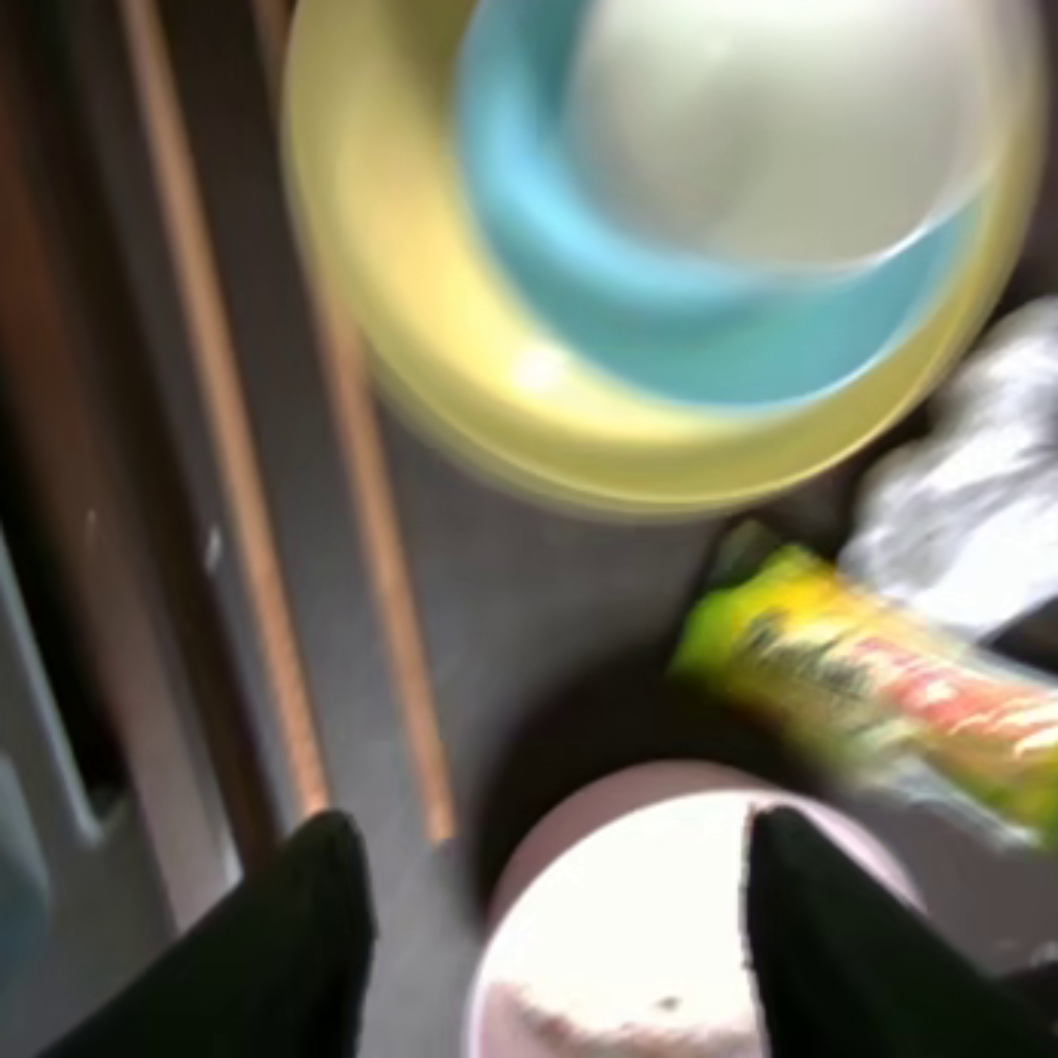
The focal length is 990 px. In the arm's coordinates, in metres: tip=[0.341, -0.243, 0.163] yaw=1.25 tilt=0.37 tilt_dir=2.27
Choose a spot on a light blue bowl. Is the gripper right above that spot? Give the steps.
Light blue bowl: at (724, 336)
Going straight down, the gripper lands at: (410, 546)
Offset right in the image ≈ 0.078 m
Offset up in the image ≈ 0.055 m
Image right, in the arm's axes = (cos(yaw), sin(yaw)) = (cos(1.25), sin(1.25)) = (0.315, 0.949)
Image up, in the arm's axes = (-sin(yaw), cos(yaw)) = (-0.949, 0.315)
Move = offset right × image right + offset up × image up = 0.078 × (0.315, 0.949) + 0.055 × (-0.949, 0.315) = (-0.028, 0.091) m
Target = tip + move = (0.341, -0.243) + (-0.028, 0.091) = (0.313, -0.152) m
Length of the move = √((-0.028)² + 0.091²) = 0.095 m
Lined up (within 0.02 m)? 0.095 ≥ 0.02, so no
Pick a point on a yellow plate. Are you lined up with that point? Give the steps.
Yellow plate: at (593, 446)
Going straight down, the gripper lands at: (410, 546)
Offset right in the image ≈ 0.047 m
Offset up in the image ≈ 0.027 m
Image right, in the arm's axes = (cos(yaw), sin(yaw)) = (cos(1.25), sin(1.25)) = (0.315, 0.949)
Image up, in the arm's axes = (-sin(yaw), cos(yaw)) = (-0.949, 0.315)
Move = offset right × image right + offset up × image up = 0.047 × (0.315, 0.949) + 0.027 × (-0.949, 0.315) = (-0.011, 0.053) m
Target = tip + move = (0.341, -0.243) + (-0.011, 0.053) = (0.330, -0.190) m
Length of the move = √((-0.011)² + 0.053²) = 0.054 m
Lined up (within 0.02 m)? 0.054 ≥ 0.02, so no
